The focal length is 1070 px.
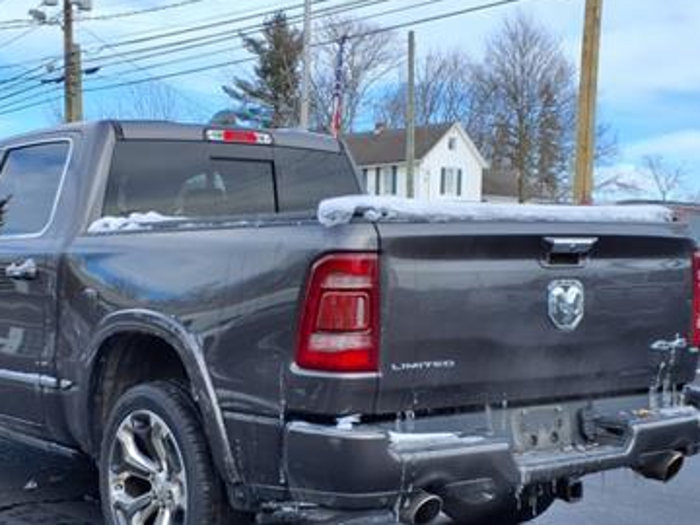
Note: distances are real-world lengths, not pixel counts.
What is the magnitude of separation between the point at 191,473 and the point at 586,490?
293 cm

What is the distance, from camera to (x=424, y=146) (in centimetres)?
5894

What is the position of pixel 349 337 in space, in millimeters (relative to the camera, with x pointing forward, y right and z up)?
(3484, -4, -244)

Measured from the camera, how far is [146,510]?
14.1 feet

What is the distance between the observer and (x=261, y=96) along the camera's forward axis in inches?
2208

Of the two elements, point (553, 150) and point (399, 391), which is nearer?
point (399, 391)

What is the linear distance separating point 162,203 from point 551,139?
5861 cm

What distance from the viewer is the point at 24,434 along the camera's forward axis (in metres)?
5.14

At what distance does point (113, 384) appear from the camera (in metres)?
4.56

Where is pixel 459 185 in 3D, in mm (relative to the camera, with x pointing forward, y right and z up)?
(61942, 6278, 4412)

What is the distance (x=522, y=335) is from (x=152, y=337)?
148 cm

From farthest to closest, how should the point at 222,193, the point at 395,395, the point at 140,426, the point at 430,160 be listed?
1. the point at 430,160
2. the point at 222,193
3. the point at 140,426
4. the point at 395,395

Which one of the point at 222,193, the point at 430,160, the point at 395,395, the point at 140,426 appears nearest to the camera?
the point at 395,395

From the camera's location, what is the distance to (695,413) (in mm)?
4471

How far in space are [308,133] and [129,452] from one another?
2.16 m

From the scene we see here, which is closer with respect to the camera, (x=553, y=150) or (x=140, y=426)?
(x=140, y=426)

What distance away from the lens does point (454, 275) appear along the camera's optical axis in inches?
145

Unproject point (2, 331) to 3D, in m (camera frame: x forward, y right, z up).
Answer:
(5.16, -1.71, -0.34)

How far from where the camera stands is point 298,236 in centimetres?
361

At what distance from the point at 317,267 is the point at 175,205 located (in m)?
1.76

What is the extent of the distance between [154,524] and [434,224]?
5.69 feet

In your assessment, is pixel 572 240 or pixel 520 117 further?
pixel 520 117

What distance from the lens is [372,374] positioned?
3.49 meters
